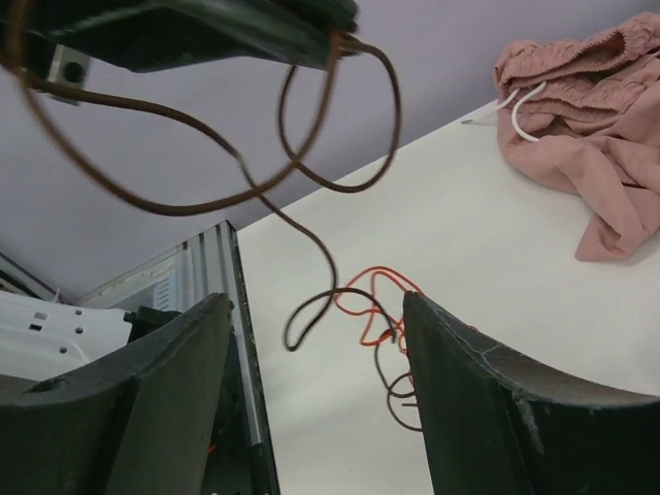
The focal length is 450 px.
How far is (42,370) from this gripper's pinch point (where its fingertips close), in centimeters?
28.3

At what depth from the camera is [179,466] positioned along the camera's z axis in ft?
0.310

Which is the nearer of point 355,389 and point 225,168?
point 355,389

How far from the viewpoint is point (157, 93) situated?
546 mm

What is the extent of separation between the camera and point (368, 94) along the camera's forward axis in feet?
2.030

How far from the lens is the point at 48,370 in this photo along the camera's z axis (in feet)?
1.067

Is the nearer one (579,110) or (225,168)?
(579,110)

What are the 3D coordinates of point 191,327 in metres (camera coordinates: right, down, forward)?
(-0.034, 0.019, 0.107)

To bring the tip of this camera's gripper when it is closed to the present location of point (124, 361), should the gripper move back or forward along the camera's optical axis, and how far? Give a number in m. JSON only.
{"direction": "back", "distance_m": 0.063}

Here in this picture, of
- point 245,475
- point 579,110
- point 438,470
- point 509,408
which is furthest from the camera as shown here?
point 579,110

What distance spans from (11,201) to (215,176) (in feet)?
0.881

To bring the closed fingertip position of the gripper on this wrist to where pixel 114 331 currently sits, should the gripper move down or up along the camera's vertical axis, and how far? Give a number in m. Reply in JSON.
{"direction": "down", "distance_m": 0.051}

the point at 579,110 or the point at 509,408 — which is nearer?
the point at 509,408

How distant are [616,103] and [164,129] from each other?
1.698 feet

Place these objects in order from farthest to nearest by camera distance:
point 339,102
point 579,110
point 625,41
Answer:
point 339,102 → point 579,110 → point 625,41

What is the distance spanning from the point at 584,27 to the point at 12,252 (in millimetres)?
878

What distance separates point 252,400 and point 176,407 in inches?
15.27

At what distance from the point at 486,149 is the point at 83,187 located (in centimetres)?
53.7

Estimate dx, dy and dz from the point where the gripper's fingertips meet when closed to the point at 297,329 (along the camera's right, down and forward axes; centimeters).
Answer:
(-3.1, 7.5, 35.0)

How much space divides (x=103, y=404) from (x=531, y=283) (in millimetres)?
430

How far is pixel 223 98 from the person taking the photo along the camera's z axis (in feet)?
1.870

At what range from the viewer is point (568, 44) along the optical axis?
50.2cm

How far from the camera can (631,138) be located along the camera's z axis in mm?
439

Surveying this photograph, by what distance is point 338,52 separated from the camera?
9.3 centimetres

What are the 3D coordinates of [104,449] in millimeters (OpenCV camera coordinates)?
(-32, 29, 62)

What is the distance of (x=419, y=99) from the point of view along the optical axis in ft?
2.115

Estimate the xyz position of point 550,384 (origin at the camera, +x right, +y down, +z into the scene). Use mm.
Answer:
(36, 22, 73)
